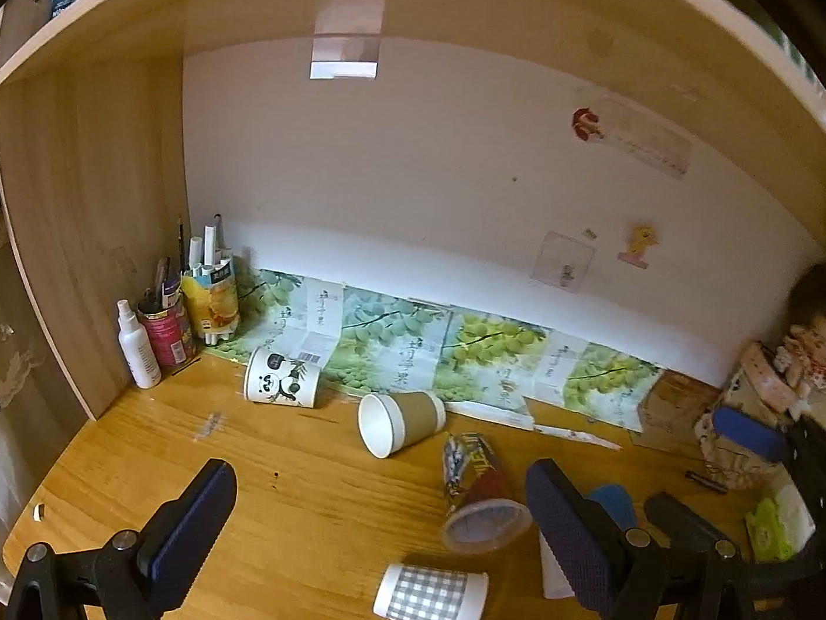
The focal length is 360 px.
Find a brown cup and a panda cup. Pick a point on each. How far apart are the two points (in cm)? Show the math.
Brown cup: at (399, 422), depth ≈ 37.6 cm
Panda cup: at (282, 384), depth ≈ 41.3 cm
Offset in the image plane ≈ 14.0 cm
Depth offset = 41.3 - 37.6 = 3.7 cm
Total distance = √(offset in the image plane² + depth offset²) = √(14.0² + 3.7²) = 14.5 cm
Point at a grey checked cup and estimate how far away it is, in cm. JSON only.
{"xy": [431, 601], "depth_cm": 23.4}
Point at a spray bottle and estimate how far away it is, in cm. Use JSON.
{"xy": [137, 347], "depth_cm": 39.8}
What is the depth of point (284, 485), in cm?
36.5
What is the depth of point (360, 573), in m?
0.300
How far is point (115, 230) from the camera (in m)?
0.345
